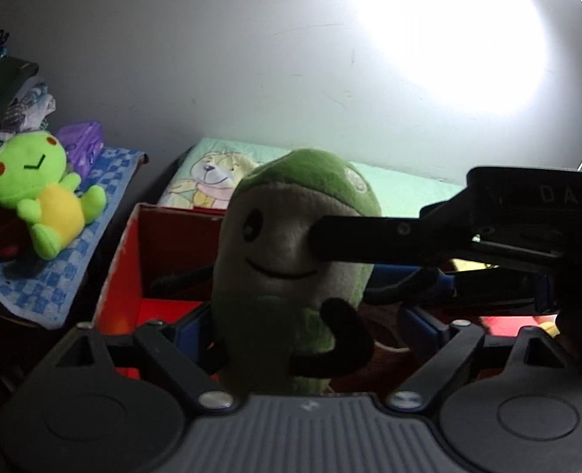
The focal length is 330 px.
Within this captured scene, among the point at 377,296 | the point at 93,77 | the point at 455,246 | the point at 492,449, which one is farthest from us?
the point at 93,77

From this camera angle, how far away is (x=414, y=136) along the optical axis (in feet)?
2.116

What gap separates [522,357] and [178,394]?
0.087m

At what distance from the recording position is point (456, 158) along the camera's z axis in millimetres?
674

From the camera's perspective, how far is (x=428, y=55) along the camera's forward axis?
52.8cm

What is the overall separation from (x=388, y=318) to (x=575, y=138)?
0.795 meters

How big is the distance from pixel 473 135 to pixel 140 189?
2.642 ft

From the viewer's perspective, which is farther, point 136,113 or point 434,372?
point 136,113

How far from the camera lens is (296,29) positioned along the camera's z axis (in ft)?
1.680

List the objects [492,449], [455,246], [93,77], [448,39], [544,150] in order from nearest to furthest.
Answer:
1. [492,449]
2. [455,246]
3. [448,39]
4. [93,77]
5. [544,150]

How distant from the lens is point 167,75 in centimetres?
56.5

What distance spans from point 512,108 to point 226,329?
776mm

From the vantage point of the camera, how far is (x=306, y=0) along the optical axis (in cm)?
47.4

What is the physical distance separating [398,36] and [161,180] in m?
0.604

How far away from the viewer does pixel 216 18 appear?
0.495 metres

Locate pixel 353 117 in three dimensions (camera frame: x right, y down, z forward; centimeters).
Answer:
(12.7, -24.4, 62.5)

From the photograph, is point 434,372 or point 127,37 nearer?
point 434,372

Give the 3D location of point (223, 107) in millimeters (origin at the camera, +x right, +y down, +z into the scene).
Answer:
(-140, -261, 615)

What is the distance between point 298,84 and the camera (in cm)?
58.4

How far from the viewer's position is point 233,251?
119 millimetres

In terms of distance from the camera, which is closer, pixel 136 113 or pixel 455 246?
pixel 455 246

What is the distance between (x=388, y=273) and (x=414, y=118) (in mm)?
561

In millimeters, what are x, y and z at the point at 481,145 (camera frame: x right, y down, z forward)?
(445, -213, 647)
